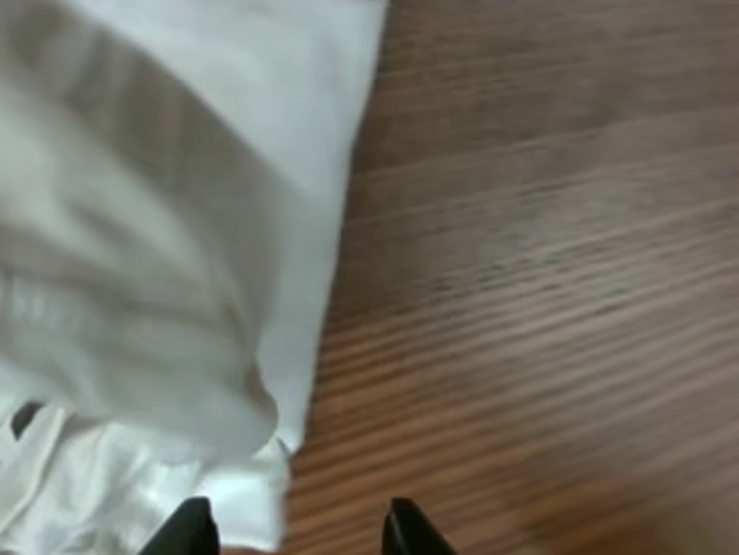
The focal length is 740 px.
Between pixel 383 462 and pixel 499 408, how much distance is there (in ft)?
0.144

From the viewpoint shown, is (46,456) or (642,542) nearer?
(46,456)

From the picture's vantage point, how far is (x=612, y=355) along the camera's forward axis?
266mm

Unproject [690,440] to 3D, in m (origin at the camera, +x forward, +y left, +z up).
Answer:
(0.304, -0.127, -0.065)

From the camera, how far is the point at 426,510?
0.852 ft

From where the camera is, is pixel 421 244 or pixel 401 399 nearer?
pixel 421 244

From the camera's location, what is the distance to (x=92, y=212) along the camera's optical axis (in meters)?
0.152

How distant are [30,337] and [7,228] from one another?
0.076 ft

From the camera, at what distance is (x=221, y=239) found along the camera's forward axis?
0.564 feet

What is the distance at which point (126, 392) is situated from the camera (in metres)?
0.158

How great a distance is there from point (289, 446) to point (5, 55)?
0.400 feet

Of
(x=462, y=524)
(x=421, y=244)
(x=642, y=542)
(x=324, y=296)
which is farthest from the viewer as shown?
(x=642, y=542)

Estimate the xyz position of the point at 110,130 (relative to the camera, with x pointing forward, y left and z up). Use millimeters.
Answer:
(156, 56, 32)

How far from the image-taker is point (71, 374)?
15.3cm

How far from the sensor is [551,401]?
26.3 centimetres

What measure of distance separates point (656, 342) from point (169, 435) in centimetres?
18.1

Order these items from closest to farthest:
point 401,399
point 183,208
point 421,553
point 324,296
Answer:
point 421,553 < point 183,208 < point 324,296 < point 401,399

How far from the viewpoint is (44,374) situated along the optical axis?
0.150 metres

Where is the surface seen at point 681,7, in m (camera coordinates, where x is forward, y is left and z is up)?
(0.219, -0.089, 0.077)

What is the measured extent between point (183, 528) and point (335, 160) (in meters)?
0.109

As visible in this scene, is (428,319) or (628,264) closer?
(428,319)

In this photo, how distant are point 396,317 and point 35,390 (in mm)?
106

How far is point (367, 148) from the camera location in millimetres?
196
